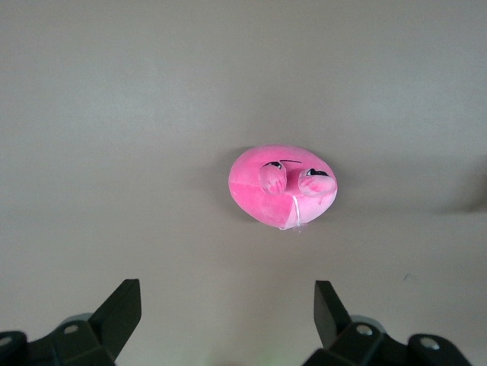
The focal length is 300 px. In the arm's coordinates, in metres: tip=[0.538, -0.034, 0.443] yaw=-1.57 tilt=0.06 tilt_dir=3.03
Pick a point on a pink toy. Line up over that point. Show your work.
Pink toy: at (281, 184)
Spot straight below the gripper: (241, 193)
Error right in the image ≈ 0.059 m
Error up in the image ≈ 0.027 m
Image right, in the arm's axes = (cos(yaw), sin(yaw)) = (cos(-1.57), sin(-1.57)) = (0.001, -1.000)
Image up, in the arm's axes = (-sin(yaw), cos(yaw)) = (1.000, 0.001)
Move = error right · image right + error up · image up = 0.059 · (0.001, -1.000) + 0.027 · (1.000, 0.001) = (0.027, -0.059) m
New position = tip + move = (0.538, -0.034) + (0.027, -0.059) = (0.565, -0.093) m
Length of the move = √(0.027² + (-0.059)²) = 0.065 m
Lined up before moving (within 0.02 m)? 0.065 ≥ 0.02, so no
